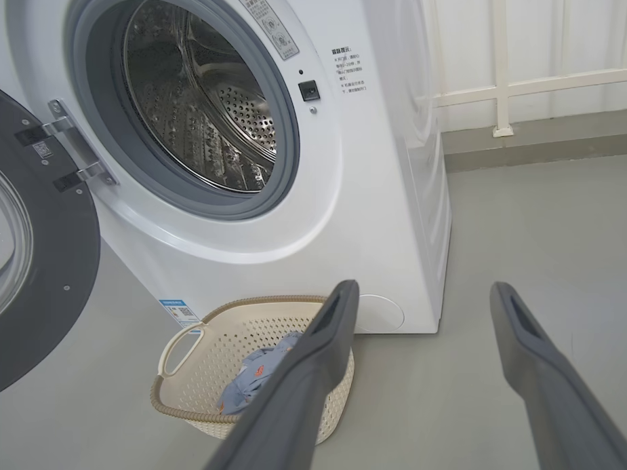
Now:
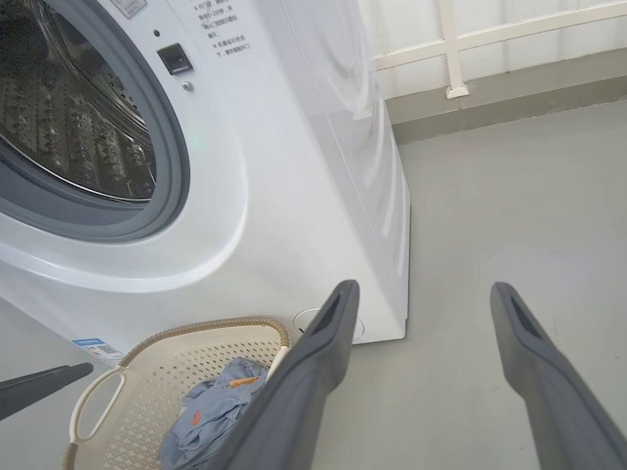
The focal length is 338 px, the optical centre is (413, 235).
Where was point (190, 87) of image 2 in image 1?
[315, 111]
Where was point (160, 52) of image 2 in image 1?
[300, 85]
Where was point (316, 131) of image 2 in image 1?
[398, 152]
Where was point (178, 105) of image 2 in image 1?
[302, 123]
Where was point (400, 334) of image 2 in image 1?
[434, 330]
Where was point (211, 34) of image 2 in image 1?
[341, 78]
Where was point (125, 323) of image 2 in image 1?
[209, 289]
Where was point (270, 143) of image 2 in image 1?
[364, 156]
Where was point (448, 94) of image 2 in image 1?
[494, 133]
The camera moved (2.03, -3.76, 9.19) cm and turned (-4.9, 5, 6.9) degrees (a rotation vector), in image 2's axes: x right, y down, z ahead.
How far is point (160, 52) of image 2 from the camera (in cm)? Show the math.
Same point in image 1: (300, 85)
Lens distortion: too large to triangulate
Depth ≈ 26.5 cm
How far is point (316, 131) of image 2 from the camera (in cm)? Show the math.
Same point in image 1: (398, 152)
Lens distortion: small
With the camera's turn undone = (398, 152) rotated by (4.9, -5, -6.9) degrees = (356, 124)
Disparity in x = 356 - 316 = 40 px
Pixels from centre = 356 - 413 = -57 px
Depth = (focal length × move right - pixels from centre × move ahead) / disparity = (338 × 2.03 - (-57) × 9.19) / 40 = (686.14 - (-523.83)) / 40 = 1209.97 / 40 = 30.2 cm
